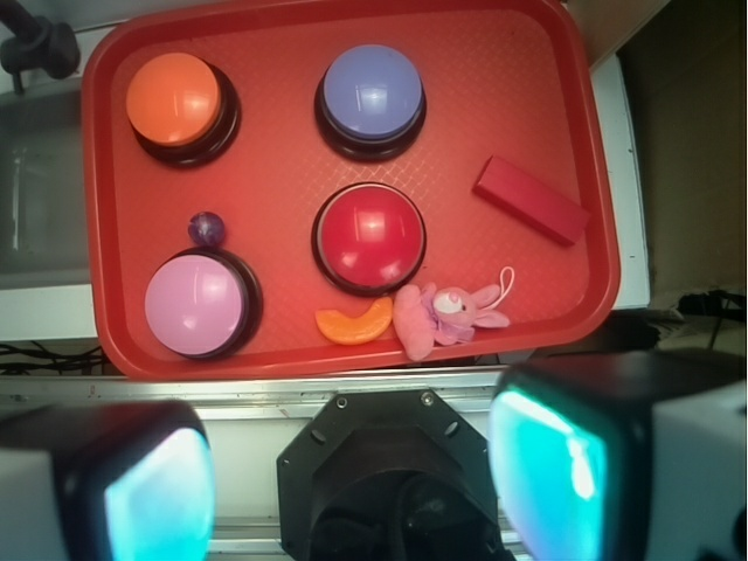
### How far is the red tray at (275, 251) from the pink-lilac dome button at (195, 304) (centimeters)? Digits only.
7.1

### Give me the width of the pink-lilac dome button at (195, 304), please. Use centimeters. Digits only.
7.9

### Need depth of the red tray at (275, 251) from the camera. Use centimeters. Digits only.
29.7

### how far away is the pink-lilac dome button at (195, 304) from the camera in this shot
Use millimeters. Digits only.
261

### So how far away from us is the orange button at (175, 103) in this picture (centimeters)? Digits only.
26.1

